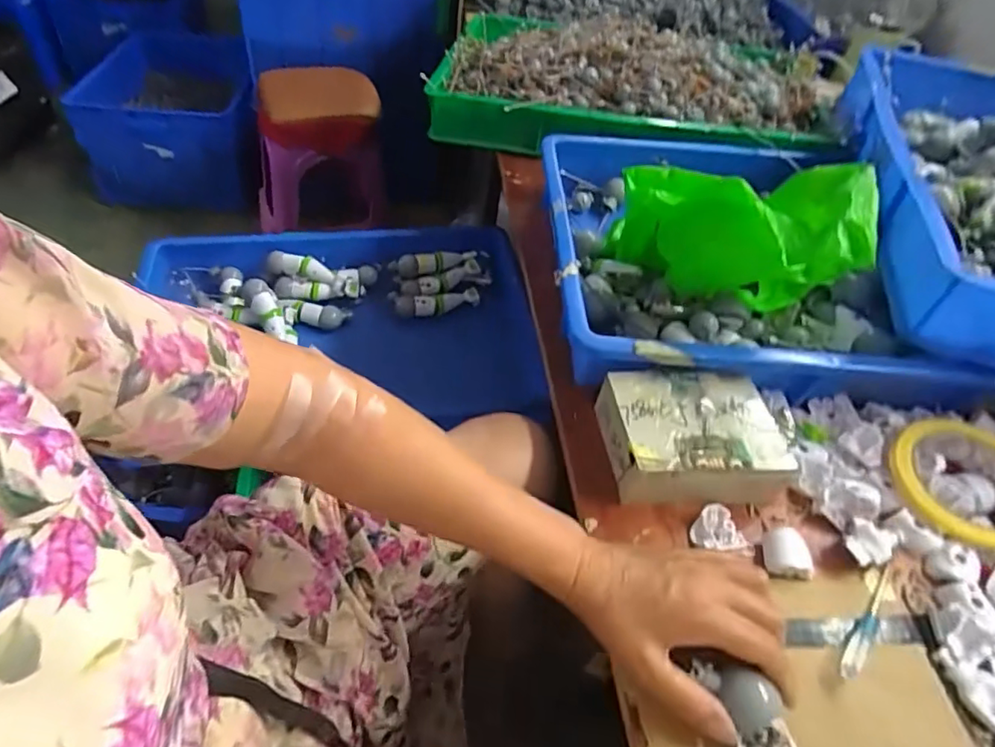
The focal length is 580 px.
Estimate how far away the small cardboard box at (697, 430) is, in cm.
46.6
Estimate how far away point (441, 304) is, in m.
0.883
